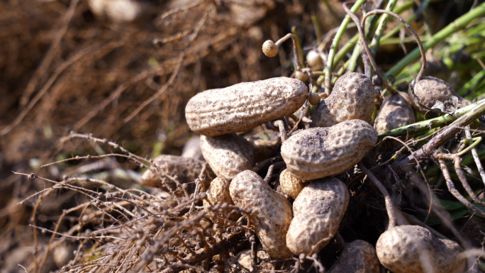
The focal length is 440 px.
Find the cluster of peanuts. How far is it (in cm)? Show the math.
Pixel: (302, 169)
Edges: (186, 107), (464, 266)
Apparent size = √((464 - 186)² + (266 - 107)²) = 320 px
True size ≈ 11.5 cm
Distance = focal length × true size / apparent size = 440 × 11.5 / 320 = 15.8 cm
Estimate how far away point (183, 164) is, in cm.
20.3
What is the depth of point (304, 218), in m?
0.148
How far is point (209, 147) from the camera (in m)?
0.186
